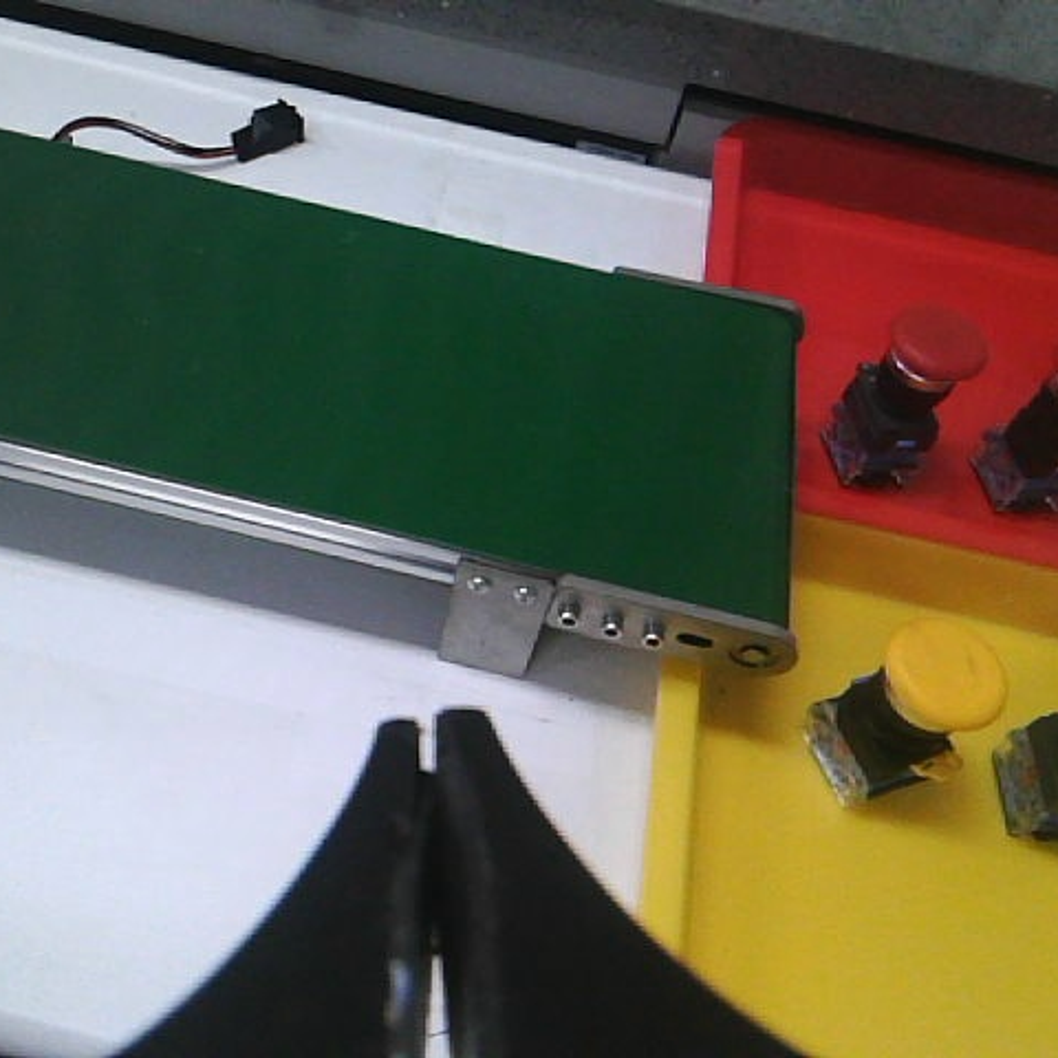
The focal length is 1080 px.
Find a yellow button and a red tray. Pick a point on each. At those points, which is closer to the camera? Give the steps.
Yellow button: pixel (944, 671), depth ~ 33.7 cm
Red tray: pixel (851, 225), depth ~ 57.7 cm
Compare the depths: 33.7 < 57.7
Answer: yellow button
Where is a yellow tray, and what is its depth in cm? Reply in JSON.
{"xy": [884, 926], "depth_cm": 36.4}
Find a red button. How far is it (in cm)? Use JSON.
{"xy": [940, 342], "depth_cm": 42.0}
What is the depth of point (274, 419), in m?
0.378
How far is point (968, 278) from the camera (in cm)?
56.1
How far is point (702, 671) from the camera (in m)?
0.382
